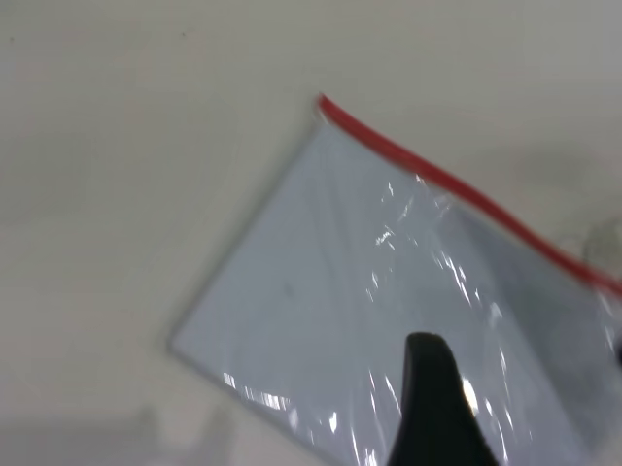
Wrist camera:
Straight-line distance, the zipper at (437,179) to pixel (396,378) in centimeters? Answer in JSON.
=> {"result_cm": 16.5}
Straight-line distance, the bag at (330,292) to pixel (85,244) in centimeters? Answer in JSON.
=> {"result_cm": 17.3}
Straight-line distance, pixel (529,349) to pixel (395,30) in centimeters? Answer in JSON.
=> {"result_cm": 29.0}
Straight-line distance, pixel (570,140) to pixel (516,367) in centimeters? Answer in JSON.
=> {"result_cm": 21.6}
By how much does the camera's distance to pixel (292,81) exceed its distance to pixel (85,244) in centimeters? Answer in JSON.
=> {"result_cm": 8.3}
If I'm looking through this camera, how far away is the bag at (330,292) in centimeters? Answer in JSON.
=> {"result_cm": 44.0}
